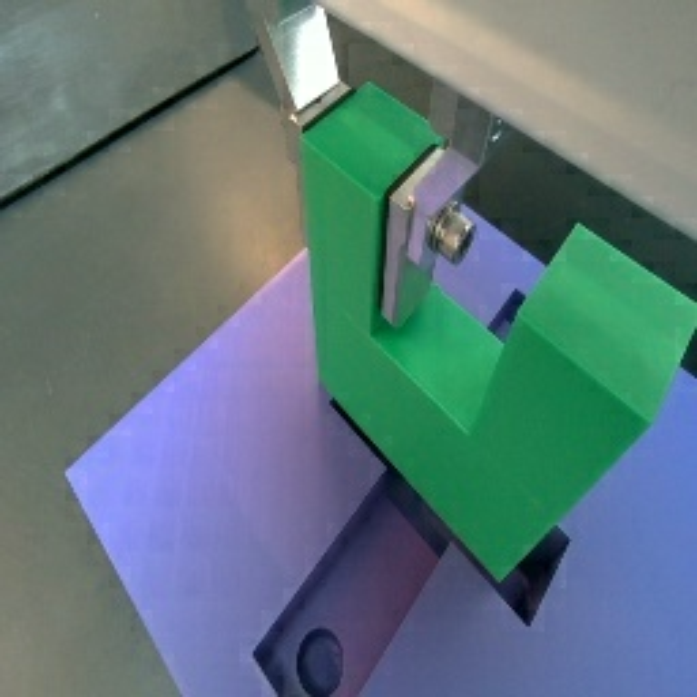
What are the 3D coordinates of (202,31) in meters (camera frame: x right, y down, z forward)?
(-0.132, -0.228, 0.404)

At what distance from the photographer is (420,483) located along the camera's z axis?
6.82 inches

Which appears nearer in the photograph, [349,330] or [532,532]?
[532,532]

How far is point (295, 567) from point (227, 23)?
0.407 meters

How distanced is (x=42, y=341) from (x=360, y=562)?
232 millimetres

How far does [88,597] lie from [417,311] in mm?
190

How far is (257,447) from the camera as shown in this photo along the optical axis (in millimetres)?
186

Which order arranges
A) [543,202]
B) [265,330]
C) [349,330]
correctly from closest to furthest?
[349,330] → [265,330] → [543,202]

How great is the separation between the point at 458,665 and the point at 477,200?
25.9 cm

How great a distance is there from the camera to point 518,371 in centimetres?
10.2

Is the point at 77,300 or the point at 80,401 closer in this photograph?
the point at 80,401

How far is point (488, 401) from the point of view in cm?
11.6

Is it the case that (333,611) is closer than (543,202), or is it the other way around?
(333,611)

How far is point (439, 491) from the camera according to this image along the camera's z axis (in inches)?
6.47

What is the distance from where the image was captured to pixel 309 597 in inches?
6.94

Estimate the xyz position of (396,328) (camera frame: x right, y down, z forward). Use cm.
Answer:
(1.9, -0.5, 14.8)

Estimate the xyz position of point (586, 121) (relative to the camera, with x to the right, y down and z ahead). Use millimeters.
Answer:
(37, -26, 64)

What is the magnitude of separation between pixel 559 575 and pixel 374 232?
12.7cm

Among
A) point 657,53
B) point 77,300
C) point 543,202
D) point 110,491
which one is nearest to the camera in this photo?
point 657,53

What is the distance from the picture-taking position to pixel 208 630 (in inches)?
6.05

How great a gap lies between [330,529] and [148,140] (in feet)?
1.047

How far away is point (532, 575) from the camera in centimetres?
19.0

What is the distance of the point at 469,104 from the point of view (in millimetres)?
99
